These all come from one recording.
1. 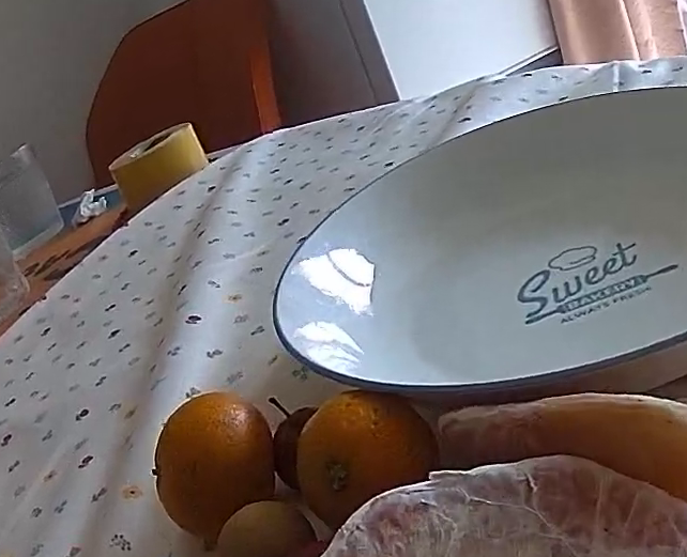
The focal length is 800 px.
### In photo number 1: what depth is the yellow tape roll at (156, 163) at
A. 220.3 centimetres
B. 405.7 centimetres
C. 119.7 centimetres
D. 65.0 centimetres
D

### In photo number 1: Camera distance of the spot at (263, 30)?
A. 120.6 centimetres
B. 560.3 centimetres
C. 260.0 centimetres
A

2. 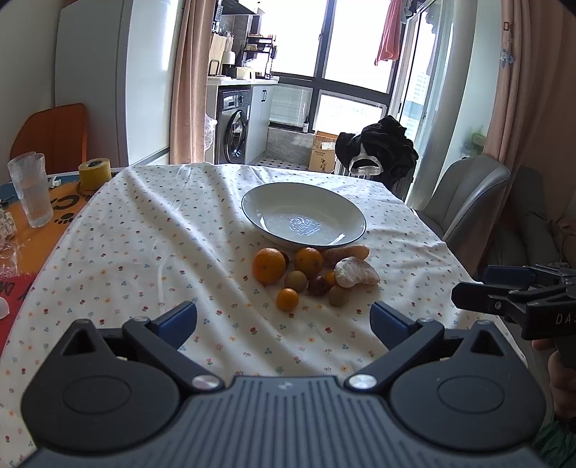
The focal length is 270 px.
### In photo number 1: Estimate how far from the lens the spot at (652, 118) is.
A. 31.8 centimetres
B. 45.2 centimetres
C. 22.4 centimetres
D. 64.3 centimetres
A

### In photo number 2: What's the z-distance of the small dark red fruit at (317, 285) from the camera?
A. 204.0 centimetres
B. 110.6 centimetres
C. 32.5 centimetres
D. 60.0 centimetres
C

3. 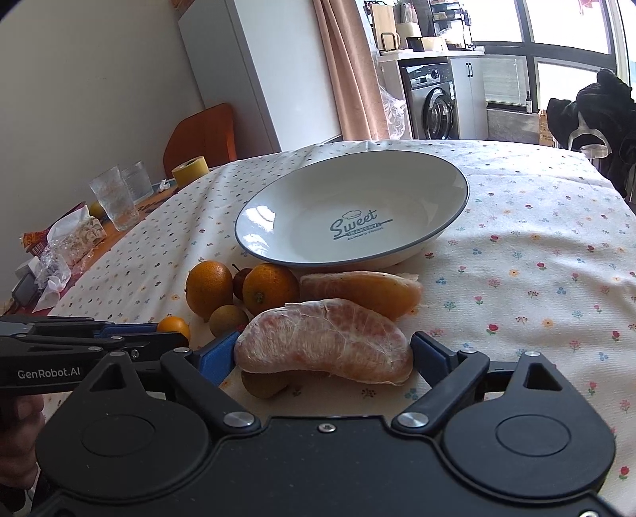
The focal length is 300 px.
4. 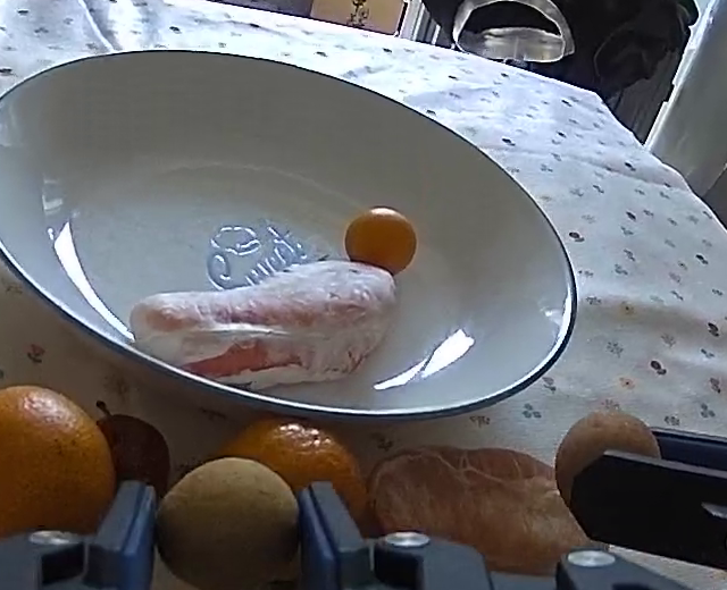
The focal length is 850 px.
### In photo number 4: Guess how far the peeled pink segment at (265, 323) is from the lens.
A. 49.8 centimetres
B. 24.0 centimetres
B

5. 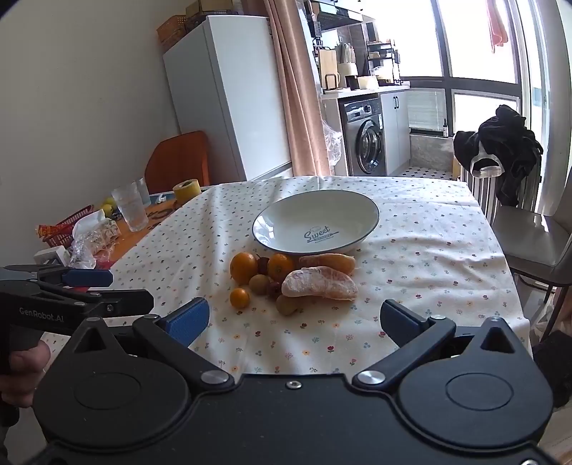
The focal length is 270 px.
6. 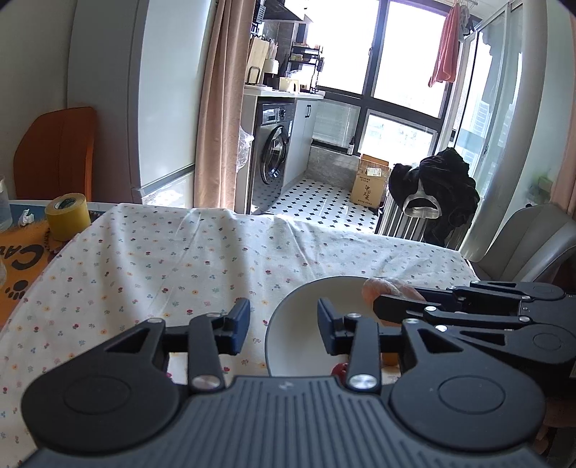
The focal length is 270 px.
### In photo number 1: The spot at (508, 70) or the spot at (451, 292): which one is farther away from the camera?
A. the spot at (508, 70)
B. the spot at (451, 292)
A

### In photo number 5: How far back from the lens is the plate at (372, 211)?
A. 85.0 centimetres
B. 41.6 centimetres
B

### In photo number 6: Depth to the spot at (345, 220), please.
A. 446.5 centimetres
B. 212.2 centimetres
B

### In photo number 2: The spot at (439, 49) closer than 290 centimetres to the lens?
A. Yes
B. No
A

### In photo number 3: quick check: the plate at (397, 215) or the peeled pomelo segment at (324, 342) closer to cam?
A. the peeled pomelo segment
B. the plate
A

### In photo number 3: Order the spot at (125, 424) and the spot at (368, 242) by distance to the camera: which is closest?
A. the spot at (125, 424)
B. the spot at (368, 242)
A

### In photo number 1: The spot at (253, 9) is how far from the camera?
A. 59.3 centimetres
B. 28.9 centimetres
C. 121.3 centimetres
C

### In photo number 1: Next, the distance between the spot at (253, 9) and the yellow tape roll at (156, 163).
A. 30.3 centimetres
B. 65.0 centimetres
B

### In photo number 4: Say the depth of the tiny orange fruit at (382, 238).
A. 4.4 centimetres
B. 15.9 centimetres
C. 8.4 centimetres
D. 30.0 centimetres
D

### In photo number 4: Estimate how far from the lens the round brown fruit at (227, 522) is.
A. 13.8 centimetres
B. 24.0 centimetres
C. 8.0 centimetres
A

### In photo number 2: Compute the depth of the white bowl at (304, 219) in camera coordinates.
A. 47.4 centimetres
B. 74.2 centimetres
A

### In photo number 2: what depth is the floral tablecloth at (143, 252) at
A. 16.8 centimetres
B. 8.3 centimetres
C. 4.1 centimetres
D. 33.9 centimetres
D

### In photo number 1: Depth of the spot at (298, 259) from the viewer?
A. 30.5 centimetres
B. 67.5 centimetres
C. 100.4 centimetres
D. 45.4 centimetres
A

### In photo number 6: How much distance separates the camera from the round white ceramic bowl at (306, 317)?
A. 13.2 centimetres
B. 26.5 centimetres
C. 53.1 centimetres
B

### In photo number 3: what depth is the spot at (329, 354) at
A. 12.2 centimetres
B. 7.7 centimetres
A

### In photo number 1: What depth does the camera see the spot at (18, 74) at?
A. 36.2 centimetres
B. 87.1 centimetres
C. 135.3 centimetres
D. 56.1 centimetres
C

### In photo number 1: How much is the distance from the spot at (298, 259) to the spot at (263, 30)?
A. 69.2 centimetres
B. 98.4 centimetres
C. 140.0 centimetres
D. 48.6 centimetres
B

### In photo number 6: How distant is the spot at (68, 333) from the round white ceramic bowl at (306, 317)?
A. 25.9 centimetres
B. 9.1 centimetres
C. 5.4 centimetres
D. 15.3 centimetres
A

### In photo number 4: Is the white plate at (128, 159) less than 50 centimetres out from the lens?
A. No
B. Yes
B

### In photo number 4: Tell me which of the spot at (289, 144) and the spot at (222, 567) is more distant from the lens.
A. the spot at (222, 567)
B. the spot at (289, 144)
B

